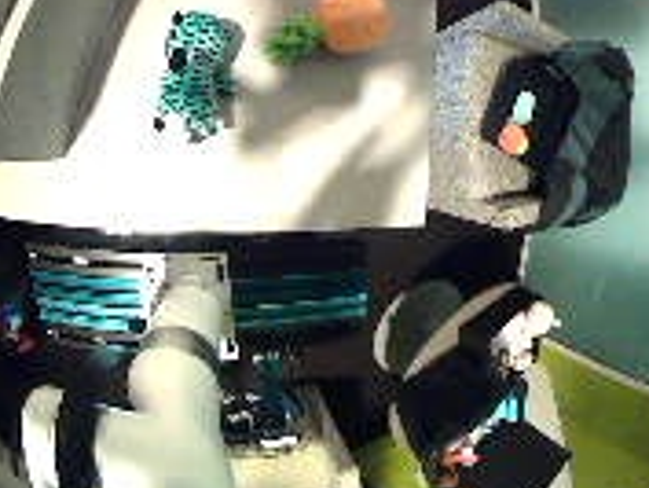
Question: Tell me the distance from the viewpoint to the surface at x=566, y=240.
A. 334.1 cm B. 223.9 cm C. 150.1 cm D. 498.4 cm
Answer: C

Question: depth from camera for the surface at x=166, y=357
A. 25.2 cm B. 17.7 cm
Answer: A

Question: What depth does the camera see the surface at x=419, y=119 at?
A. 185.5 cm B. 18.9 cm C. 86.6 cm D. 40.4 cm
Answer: D

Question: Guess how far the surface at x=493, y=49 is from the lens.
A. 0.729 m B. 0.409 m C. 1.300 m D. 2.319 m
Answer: A

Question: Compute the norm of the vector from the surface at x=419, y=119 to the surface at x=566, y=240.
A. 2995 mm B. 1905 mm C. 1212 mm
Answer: B

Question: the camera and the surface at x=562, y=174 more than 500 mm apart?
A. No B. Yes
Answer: B

